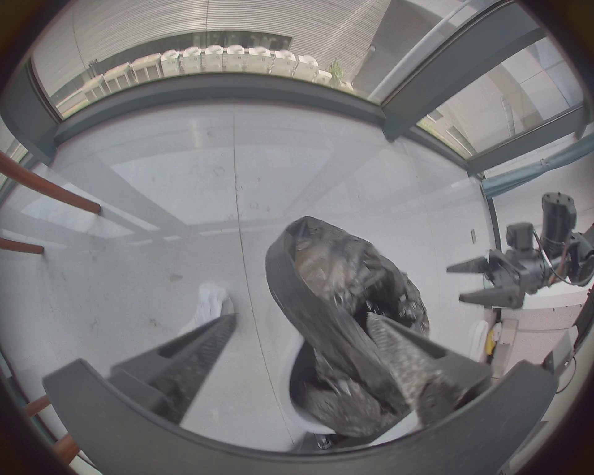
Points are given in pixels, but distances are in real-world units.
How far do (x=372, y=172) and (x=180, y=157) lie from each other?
616 millimetres

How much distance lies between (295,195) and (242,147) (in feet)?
0.663

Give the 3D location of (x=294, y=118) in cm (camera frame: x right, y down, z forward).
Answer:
(-0.8, -40.3, 46.7)

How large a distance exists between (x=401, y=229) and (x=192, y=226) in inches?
26.28

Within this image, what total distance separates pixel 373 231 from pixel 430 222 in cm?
42.2

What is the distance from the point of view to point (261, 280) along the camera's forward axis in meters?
0.359

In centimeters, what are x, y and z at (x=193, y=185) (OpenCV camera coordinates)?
(-25.1, -12.7, 33.8)

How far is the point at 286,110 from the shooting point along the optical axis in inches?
18.26

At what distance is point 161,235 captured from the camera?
0.298 meters

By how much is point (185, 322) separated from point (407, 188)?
0.890m

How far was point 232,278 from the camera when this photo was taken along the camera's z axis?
0.339 meters

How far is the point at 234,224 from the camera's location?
35.8 cm

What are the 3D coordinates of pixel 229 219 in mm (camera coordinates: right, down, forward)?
(-157, -43, 356)

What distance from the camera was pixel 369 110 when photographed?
551 millimetres

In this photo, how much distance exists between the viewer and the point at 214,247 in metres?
0.336

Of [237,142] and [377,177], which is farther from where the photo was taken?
[377,177]

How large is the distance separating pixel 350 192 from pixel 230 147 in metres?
0.376

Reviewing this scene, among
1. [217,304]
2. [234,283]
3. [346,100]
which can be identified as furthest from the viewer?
[346,100]

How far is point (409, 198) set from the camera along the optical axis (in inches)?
23.31

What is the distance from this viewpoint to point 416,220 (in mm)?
585

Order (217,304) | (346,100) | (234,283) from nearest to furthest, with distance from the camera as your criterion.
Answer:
(217,304) → (234,283) → (346,100)

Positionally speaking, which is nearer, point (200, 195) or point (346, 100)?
point (200, 195)
